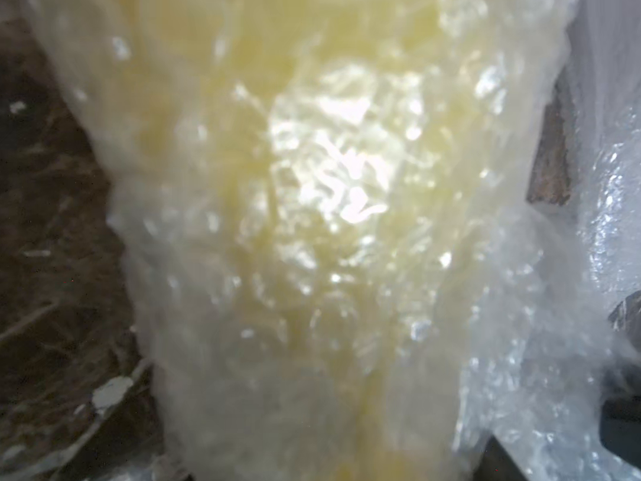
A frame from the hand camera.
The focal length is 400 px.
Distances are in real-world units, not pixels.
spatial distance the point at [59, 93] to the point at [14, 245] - 3.6 cm
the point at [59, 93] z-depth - 10.2 cm
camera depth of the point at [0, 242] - 9.7 cm
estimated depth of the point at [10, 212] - 9.8 cm
